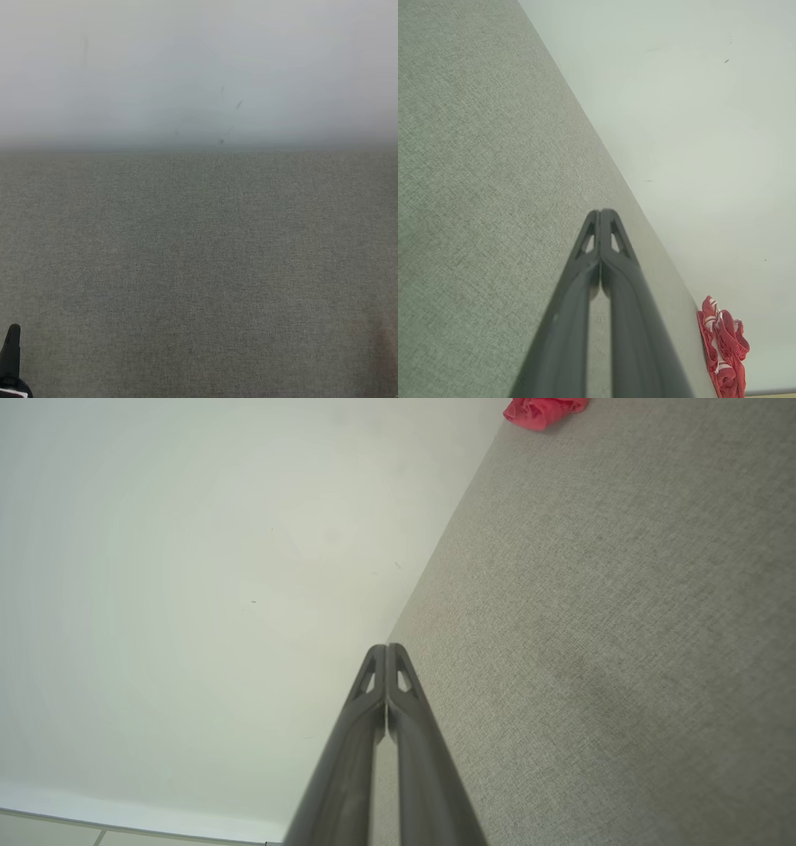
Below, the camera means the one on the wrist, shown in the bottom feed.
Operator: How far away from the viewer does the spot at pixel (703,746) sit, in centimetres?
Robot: 11.7 centimetres
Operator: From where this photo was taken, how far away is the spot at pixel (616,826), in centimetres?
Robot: 13.5 centimetres
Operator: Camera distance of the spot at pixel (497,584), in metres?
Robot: 0.284 metres
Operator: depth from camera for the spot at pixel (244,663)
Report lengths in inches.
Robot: 27.7 inches
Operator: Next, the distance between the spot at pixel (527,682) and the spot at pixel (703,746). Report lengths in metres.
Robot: 0.097 metres
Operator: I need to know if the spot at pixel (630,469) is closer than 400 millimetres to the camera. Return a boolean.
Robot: True
